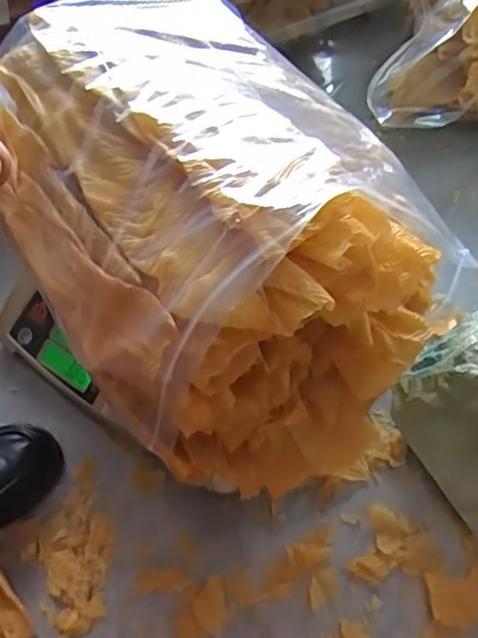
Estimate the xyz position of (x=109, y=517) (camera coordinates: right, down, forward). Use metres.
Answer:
(-0.132, 0.201, 0.582)

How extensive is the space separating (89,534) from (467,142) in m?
0.710

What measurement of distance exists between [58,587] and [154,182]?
404 millimetres

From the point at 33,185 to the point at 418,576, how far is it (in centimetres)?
49.9

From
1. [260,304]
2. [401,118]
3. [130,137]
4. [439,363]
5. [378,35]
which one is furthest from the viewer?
[378,35]

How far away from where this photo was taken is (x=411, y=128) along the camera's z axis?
81.4 cm

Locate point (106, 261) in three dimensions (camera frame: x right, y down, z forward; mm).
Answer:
(-90, -39, 387)

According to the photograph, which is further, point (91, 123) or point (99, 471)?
point (99, 471)

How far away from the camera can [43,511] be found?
0.588m

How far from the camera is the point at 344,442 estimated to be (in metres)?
0.489

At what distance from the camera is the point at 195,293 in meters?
0.346

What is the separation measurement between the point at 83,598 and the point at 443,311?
49.8cm

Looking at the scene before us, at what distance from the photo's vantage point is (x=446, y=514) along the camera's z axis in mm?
588

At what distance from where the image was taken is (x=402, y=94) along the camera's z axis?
30.68 inches

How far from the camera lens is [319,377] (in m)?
0.475

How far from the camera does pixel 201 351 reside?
1.153 feet

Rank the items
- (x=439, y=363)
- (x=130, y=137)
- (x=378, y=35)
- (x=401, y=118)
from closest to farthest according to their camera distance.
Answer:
(x=130, y=137), (x=439, y=363), (x=401, y=118), (x=378, y=35)

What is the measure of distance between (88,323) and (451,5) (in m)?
0.675

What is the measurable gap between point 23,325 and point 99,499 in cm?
21.3

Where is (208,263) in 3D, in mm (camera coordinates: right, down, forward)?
(-19, -33, 343)

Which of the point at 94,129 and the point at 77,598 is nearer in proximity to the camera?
the point at 94,129

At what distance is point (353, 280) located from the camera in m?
0.374

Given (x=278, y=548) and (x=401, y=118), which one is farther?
(x=401, y=118)
